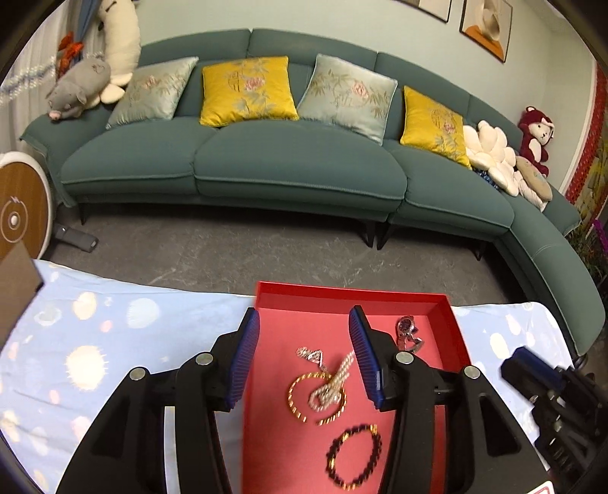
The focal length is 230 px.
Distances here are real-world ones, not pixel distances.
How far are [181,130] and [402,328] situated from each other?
914 millimetres

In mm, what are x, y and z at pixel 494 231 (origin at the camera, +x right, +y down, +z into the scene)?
(875, -113, 831)

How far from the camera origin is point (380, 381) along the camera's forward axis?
0.231 ft

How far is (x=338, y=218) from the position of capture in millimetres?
1111

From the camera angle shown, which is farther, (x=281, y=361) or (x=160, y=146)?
(x=160, y=146)

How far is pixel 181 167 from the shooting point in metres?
0.628

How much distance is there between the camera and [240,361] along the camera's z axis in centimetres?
8.4

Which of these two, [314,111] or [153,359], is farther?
[314,111]

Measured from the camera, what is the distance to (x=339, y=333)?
0.263 metres

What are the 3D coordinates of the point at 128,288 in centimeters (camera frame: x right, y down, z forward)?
(-23.4, 4.4, 24.5)

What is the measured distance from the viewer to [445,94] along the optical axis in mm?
999

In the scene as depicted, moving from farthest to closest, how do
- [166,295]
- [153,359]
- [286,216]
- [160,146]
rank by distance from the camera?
1. [286,216]
2. [160,146]
3. [166,295]
4. [153,359]

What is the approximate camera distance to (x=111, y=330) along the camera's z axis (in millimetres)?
200

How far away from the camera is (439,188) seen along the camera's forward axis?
29.39 inches

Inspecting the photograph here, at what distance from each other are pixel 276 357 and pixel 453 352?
21.3 centimetres

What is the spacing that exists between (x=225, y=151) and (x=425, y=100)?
1063 millimetres

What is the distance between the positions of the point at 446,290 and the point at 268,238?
2.616ft

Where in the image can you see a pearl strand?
(334, 380)

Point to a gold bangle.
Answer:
(300, 384)

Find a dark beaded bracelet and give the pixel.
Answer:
(355, 458)
